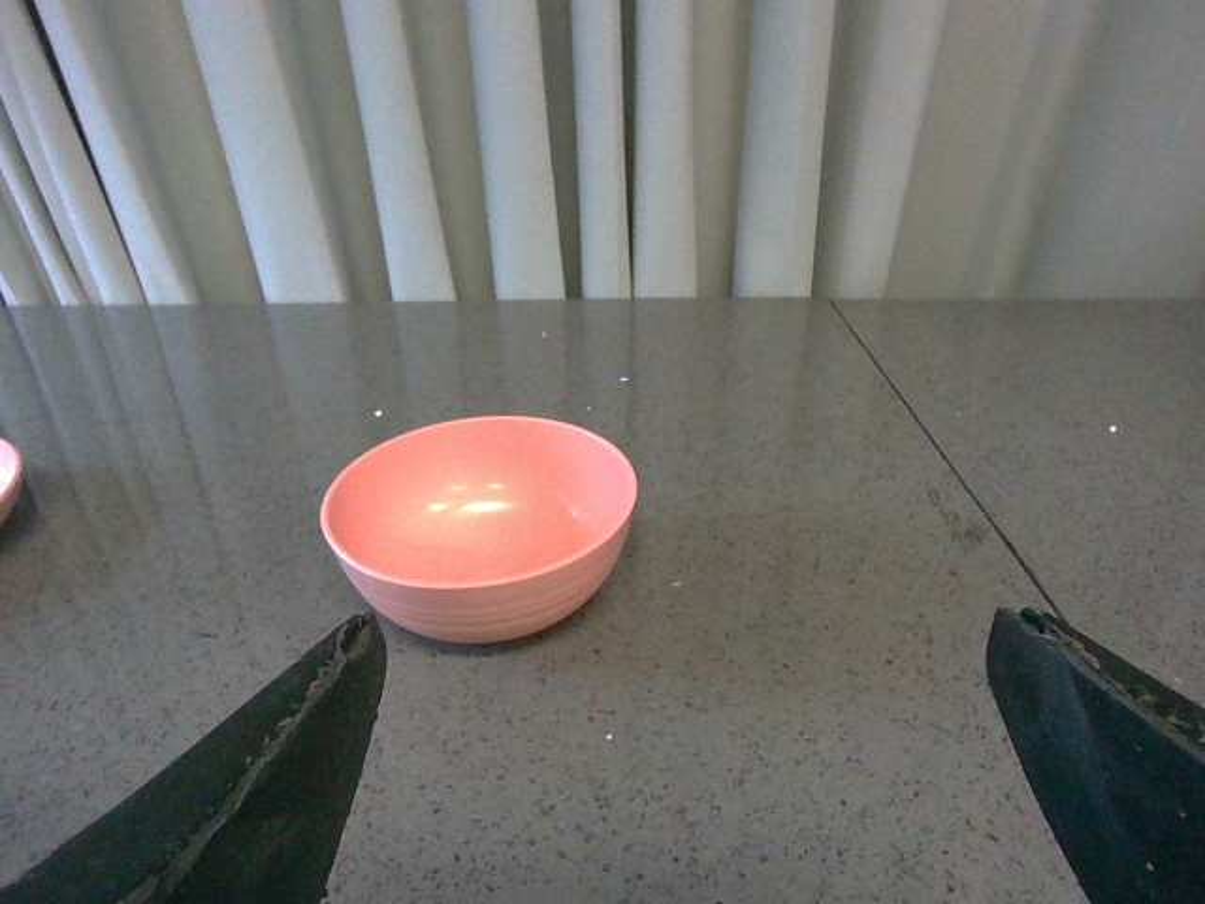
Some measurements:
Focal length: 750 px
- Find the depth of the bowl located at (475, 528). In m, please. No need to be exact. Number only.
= 0.39
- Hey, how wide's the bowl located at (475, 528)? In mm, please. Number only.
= 122
